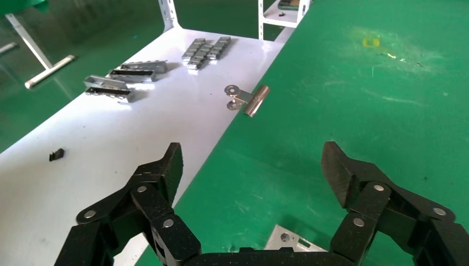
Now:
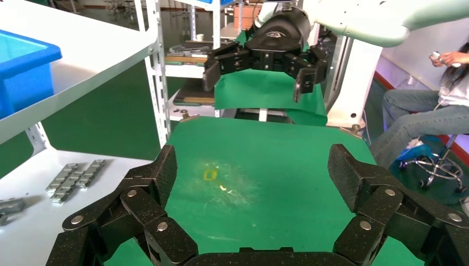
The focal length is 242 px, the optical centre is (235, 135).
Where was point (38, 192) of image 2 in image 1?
[175, 59]
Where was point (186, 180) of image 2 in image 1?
[342, 45]
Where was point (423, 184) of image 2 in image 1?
out of view
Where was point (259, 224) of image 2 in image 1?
[453, 93]
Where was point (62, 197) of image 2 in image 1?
[197, 65]
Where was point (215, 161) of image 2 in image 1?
[375, 30]
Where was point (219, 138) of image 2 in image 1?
[374, 10]
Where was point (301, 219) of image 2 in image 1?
out of view
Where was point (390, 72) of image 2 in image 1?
out of view
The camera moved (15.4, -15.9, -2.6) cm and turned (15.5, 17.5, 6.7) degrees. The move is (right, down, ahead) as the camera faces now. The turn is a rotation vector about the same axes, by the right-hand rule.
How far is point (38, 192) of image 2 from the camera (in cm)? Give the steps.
Match in image 1: (175, 59)
Lens distortion: small
Corrected for the turn = (175, 59) rotated by (-15.5, -17.5, -6.7) degrees = (86, 134)
Parallax in y = 134 − 192 = -58 px
Pixels from centre = 134 − 135 = -1 px
Depth = (focal length × move down − pixels from centre × move ahead) ÷ parallax = (242 × (-15.9) − (-1) × (-2.6)) ÷ (-58) = (-3847.8 − 2.6) ÷ (-58) = -3850.4 ÷ (-58) = 66.4 cm
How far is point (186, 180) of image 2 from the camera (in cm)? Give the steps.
Match in image 1: (342, 45)
Lens distortion: small
Corrected for the turn = (342, 45) rotated by (-15.5, -17.5, -6.7) degrees = (252, 112)
Parallax in y = 112 − 180 = -68 px
Pixels from centre = 112 − 135 = -23 px
Depth = (focal length × move down − pixels from centre × move ahead) ÷ parallax = (242 × (-15.9) − (-23) × (-2.6)) ÷ (-68) = (-3847.8 − 59.8) ÷ (-68) = -3907.6 ÷ (-68) = 57.5 cm
